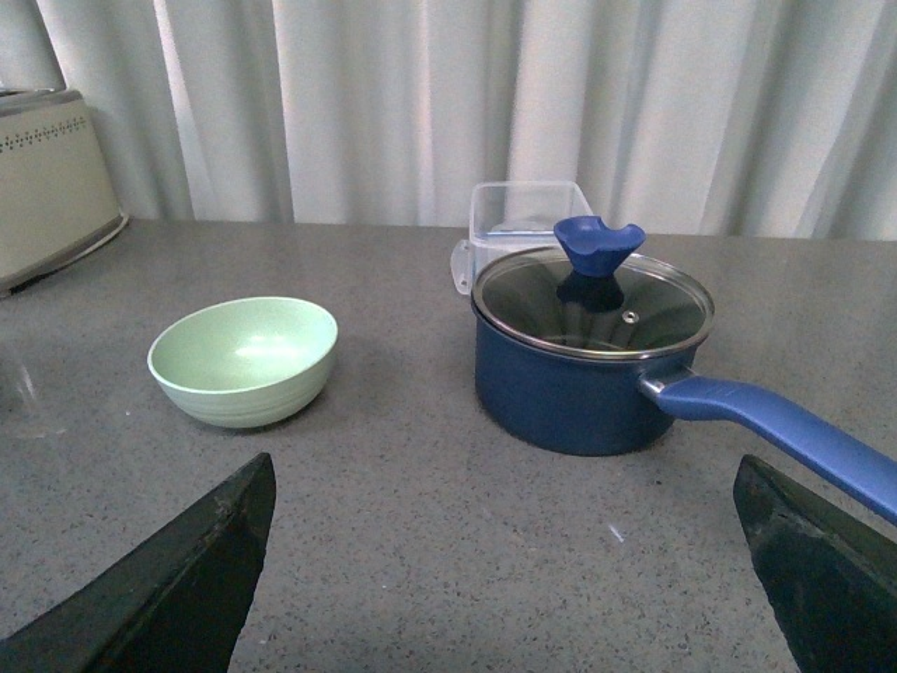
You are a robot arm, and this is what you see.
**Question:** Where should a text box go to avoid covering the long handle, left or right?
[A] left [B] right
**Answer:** [A] left

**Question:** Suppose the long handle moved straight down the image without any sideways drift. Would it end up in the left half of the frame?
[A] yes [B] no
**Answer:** [B] no

